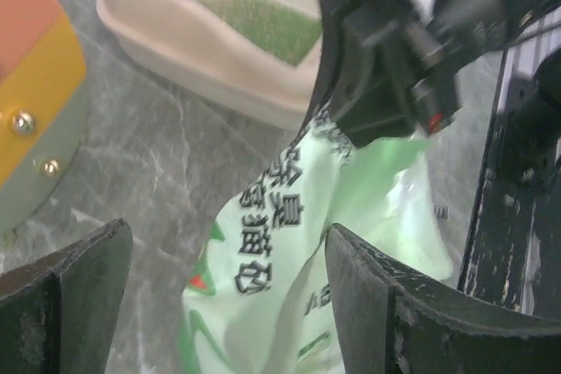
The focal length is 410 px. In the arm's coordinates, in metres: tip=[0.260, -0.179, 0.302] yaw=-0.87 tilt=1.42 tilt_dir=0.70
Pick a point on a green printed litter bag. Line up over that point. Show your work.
Green printed litter bag: at (259, 342)
Spot straight below the gripper: (227, 309)
Gap right in the image ≈ 0.019 m
Gap up in the image ≈ -0.019 m
Image right, in the arm's axes = (cos(yaw), sin(yaw)) = (cos(-0.87), sin(-0.87)) = (0.645, -0.764)
Image up, in the arm's axes = (-sin(yaw), cos(yaw)) = (0.764, 0.645)
Move = gap right * image right + gap up * image up = 0.019 * (0.645, -0.764) + (-0.019) * (0.764, 0.645) = (-0.002, -0.027) m
Goal = tip + move = (0.260, -0.179) + (-0.002, -0.027) = (0.258, -0.206) m
Distance to move = sqrt((-0.002)^2 + (-0.027)^2) = 0.027 m
Lined up before the move (within 0.02 m)? 0.027 >= 0.02, so no
